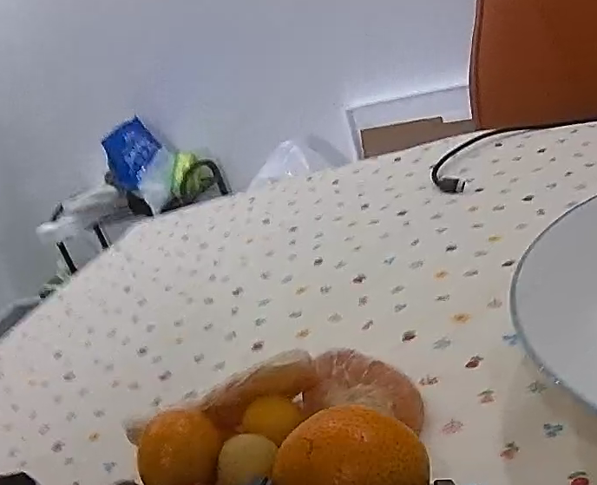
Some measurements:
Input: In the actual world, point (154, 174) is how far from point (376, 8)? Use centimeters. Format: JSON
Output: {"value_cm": 82.1}
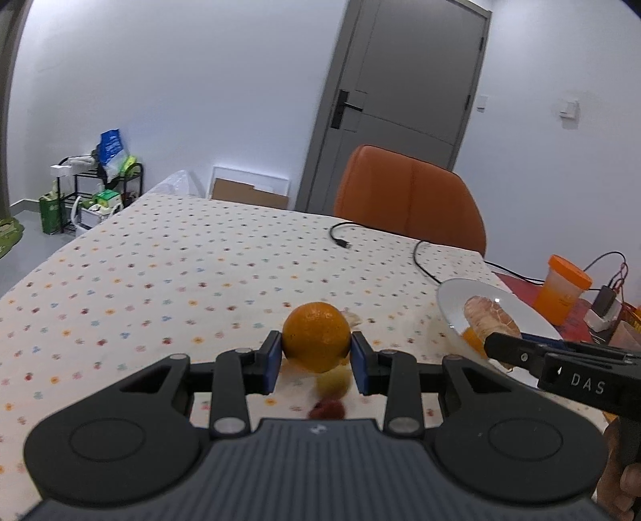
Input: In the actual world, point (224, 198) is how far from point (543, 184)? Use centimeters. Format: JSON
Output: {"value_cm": 161.0}
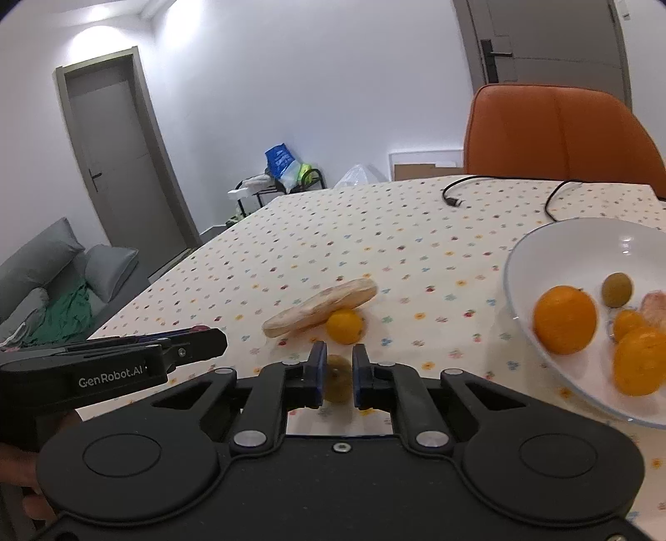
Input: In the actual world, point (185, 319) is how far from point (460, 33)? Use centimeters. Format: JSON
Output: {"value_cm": 164.2}
